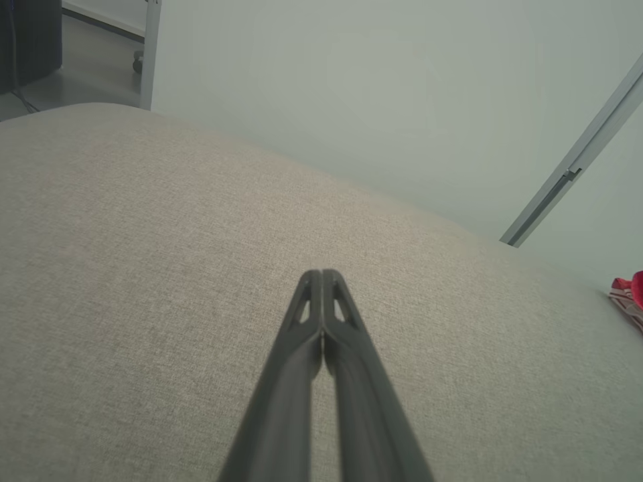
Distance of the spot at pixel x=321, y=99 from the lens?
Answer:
Depth: 757 mm.
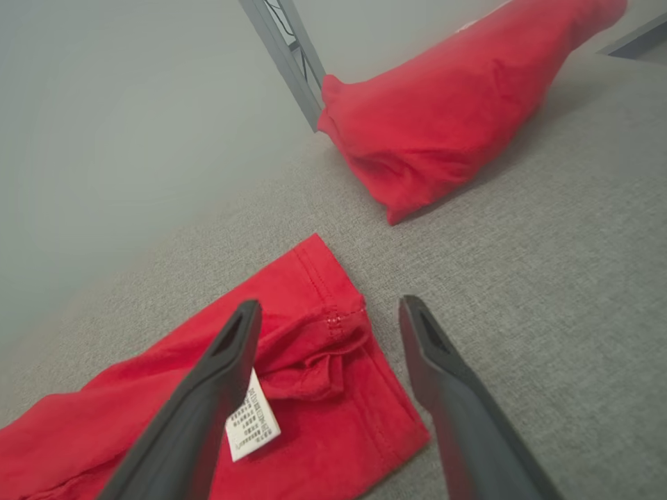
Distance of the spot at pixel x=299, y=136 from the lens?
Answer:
Depth: 683 mm.
